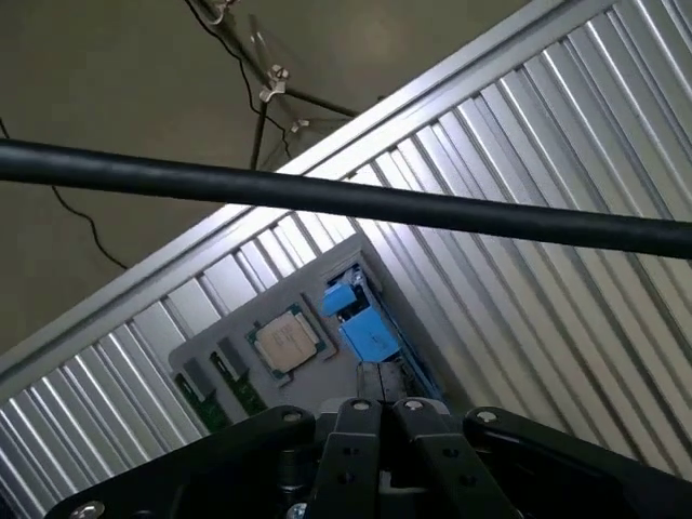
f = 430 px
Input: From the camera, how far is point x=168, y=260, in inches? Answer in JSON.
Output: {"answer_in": 14.8}
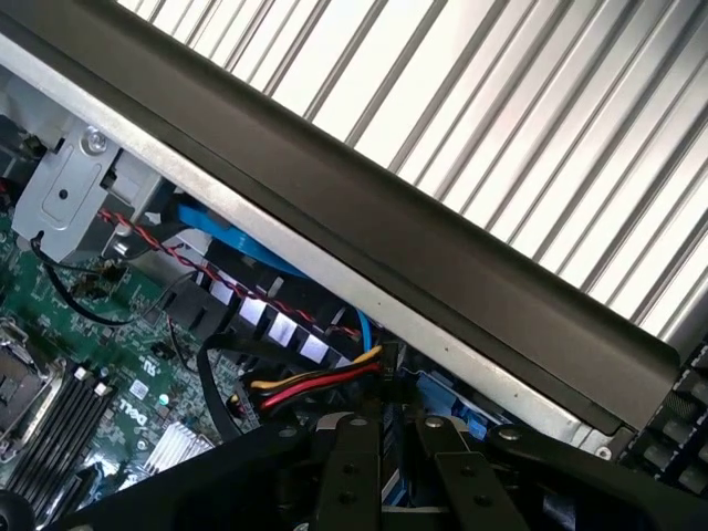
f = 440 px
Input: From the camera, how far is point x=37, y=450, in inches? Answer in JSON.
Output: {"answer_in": 13.7}
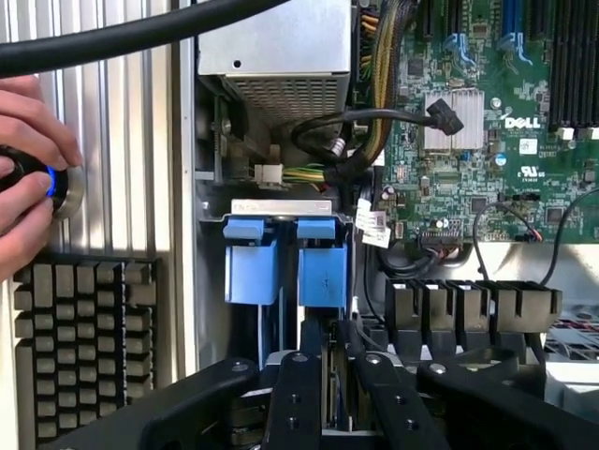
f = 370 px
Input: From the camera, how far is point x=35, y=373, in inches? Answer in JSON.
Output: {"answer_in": 12.5}
